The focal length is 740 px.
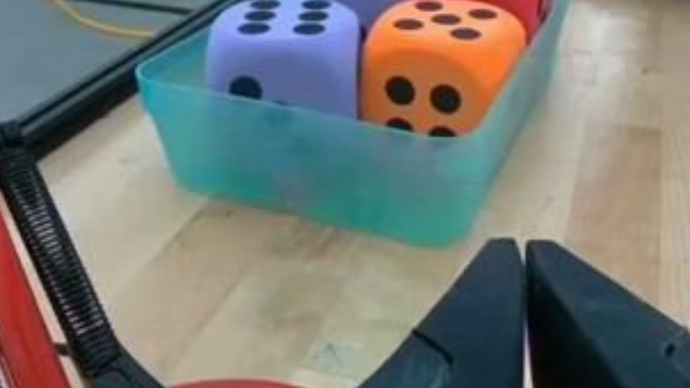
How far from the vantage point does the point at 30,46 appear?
2.70m

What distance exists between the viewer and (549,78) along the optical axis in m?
0.51

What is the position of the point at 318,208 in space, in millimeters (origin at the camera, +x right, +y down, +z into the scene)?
(-12, 7, 379)

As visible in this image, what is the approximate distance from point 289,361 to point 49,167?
21.1 cm

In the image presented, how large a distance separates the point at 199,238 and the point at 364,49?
126 mm

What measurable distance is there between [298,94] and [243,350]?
13.2 centimetres

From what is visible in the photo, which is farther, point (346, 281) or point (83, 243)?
point (83, 243)

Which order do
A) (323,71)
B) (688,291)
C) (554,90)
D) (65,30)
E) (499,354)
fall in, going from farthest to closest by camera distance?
(65,30) → (554,90) → (323,71) → (688,291) → (499,354)

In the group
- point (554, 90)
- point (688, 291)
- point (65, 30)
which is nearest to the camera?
point (688, 291)

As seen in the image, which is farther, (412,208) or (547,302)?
(412,208)

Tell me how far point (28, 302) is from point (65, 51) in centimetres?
268.0

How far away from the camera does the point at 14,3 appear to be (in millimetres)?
3048

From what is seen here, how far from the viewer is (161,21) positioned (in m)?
2.85

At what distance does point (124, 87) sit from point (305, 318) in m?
0.25

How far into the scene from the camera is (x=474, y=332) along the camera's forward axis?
0.07 m

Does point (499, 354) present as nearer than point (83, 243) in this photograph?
Yes

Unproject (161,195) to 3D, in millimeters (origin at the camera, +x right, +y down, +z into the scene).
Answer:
(-96, 0, 413)

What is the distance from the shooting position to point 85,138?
46.7 cm

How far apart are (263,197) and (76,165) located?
0.397 feet

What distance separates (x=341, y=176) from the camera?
358mm

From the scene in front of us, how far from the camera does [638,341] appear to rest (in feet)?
0.23

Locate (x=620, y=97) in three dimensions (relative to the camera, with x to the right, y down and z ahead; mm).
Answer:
(190, -67, 488)

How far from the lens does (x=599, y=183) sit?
40.1 centimetres
